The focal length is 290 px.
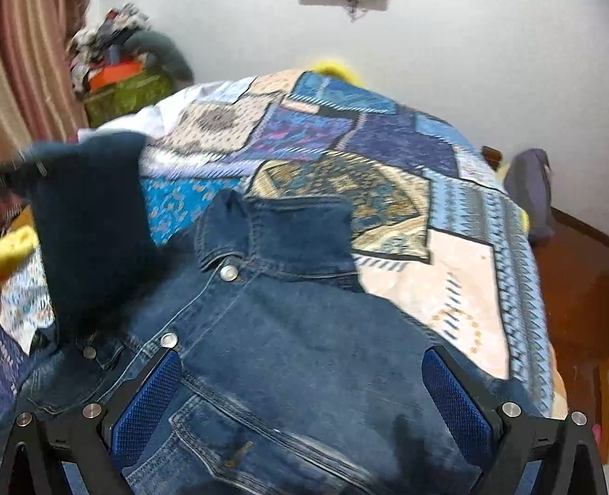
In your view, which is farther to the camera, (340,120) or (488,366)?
(340,120)

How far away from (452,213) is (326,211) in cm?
20.0

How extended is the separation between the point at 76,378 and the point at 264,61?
62.65 inches

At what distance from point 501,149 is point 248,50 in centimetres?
144.7

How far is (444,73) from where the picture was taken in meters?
1.062

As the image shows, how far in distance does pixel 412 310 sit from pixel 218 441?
7.96 inches

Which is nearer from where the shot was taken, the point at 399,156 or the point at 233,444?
the point at 233,444

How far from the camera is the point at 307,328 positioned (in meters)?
0.237

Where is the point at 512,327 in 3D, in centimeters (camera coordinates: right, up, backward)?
(21.8, -8.0, -23.2)

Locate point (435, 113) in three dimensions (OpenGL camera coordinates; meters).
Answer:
(0.659, 0.685, -1.231)

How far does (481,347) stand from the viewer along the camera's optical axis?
210mm

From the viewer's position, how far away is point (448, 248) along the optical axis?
319 millimetres

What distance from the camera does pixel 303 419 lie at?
7.00 inches

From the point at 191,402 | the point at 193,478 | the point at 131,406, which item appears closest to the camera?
the point at 131,406

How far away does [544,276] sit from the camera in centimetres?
97.4

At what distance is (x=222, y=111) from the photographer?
24.45 inches

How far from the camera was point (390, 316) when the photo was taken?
0.229 metres

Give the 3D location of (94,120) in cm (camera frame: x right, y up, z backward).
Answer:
(-128.6, 80.7, -128.6)

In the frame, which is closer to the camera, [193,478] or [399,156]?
[193,478]

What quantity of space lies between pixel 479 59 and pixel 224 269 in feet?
4.672

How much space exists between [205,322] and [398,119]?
0.557 metres

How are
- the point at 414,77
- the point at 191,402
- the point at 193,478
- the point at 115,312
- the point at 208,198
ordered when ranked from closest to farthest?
the point at 193,478 → the point at 191,402 → the point at 115,312 → the point at 208,198 → the point at 414,77

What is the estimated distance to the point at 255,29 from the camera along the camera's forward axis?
1.174 metres
